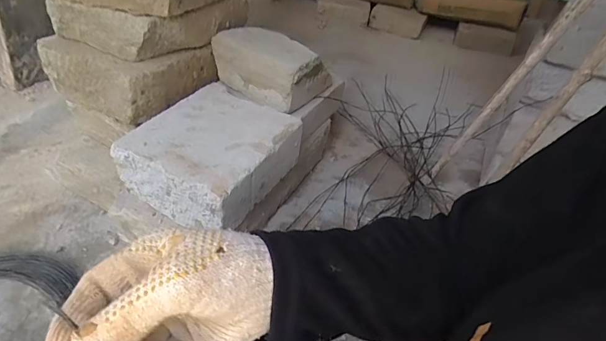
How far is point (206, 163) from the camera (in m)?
0.610
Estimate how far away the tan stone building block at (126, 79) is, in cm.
72.0
